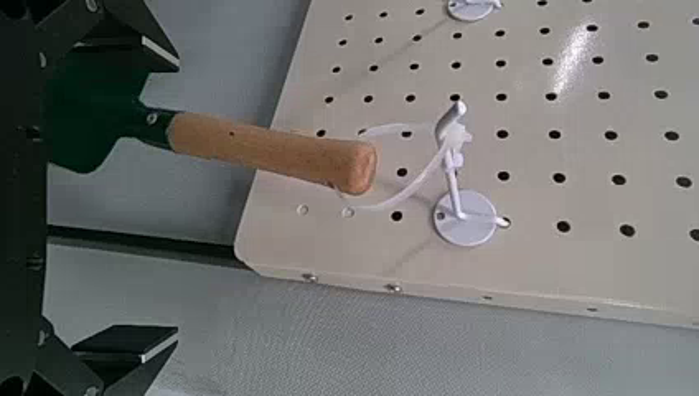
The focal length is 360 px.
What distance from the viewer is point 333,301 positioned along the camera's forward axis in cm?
22.1

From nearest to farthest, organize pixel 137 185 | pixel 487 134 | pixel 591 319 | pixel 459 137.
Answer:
1. pixel 459 137
2. pixel 591 319
3. pixel 487 134
4. pixel 137 185

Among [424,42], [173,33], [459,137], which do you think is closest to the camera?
[459,137]

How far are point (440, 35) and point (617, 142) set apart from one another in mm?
137

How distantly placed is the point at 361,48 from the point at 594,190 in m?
0.185

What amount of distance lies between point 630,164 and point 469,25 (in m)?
0.144

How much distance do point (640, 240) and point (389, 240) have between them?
0.124 meters

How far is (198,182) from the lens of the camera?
28.6 cm

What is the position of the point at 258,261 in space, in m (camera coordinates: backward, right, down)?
(-0.211, -0.055, 0.036)

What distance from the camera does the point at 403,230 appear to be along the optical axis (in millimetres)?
202

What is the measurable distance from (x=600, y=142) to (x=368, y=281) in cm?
15.3

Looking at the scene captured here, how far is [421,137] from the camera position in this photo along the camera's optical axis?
22.6 centimetres

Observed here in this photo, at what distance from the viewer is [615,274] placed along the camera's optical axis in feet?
0.558

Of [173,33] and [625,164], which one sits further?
[173,33]

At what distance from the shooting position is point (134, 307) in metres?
0.250

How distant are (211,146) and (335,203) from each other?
9.3 centimetres

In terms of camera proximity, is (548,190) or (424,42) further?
(424,42)

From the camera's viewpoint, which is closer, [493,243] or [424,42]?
[493,243]

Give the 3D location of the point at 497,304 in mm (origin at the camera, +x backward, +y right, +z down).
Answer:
(-196, 80, 57)

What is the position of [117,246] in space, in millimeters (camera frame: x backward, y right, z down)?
(-258, -170, 34)

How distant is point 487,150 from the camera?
21.3cm

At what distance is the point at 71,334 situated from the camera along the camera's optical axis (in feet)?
0.826

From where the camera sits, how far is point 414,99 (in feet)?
0.794
